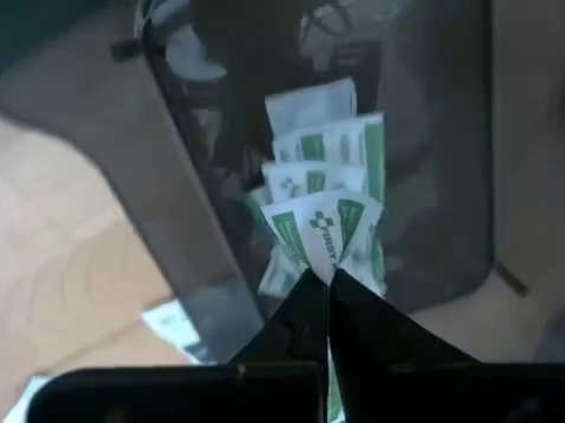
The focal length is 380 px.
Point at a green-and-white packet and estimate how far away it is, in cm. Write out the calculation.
Position in the image: (311, 106)
Endpoints: (268, 117), (356, 95)
Size in pixels = √((356 - 268)² + (117 - 95)²) = 91 px
Real size ≈ 3.3 cm
Depth = focal length · real size / size in pixels = 380 · 3.3 / 91 = 13.8 cm
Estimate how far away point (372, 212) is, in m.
0.111
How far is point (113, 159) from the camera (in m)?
0.145
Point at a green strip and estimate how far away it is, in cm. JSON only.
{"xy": [350, 207], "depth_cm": 10.9}
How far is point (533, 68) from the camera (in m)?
0.144
